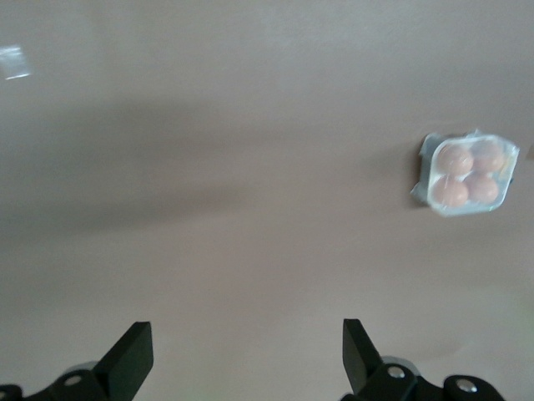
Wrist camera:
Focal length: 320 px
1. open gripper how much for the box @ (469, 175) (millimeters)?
approximately 119 millimeters
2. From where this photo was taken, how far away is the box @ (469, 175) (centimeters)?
approximately 44.5 centimeters
